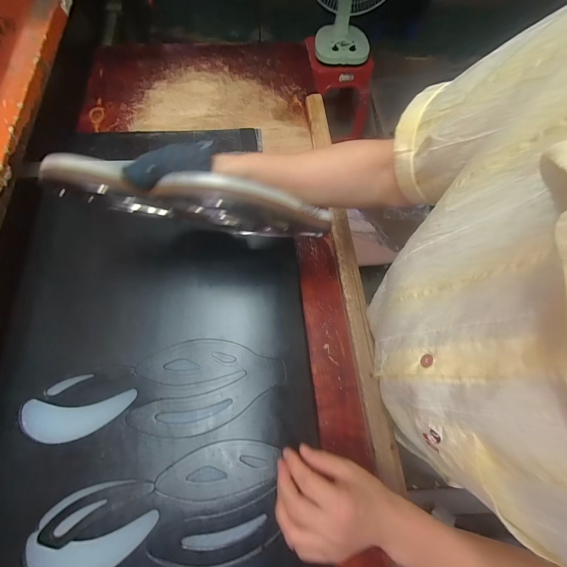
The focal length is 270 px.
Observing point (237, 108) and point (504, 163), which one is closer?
point (504, 163)

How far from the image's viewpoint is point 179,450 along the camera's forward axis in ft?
1.062

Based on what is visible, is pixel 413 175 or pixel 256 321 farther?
pixel 256 321

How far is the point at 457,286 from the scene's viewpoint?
211 millimetres

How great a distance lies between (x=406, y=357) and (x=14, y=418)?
0.445 m

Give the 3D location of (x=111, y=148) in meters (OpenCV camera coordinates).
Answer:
(-0.340, -0.266, 0.542)

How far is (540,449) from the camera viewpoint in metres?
0.159

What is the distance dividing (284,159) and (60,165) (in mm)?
229

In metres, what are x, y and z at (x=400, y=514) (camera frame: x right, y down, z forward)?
(0.115, 0.228, 0.271)

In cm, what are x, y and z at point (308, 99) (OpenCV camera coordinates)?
(5.5, -40.1, 60.0)

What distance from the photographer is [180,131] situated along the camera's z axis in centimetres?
57.1

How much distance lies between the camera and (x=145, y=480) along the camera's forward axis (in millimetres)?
311

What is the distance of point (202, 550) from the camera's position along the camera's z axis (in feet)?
0.954

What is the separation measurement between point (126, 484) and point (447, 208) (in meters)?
0.427

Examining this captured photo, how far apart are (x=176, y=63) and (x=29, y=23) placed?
0.875ft

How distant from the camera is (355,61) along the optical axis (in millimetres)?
1229

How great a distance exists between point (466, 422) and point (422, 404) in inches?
1.51

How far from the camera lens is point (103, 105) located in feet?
1.911

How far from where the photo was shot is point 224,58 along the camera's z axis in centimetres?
65.7

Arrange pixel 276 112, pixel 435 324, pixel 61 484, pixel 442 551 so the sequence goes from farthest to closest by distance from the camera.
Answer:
pixel 276 112 → pixel 61 484 → pixel 442 551 → pixel 435 324

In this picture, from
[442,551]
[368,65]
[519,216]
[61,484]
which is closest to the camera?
[519,216]

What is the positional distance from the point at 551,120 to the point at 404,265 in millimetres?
134

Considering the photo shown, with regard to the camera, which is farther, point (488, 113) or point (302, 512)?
point (302, 512)
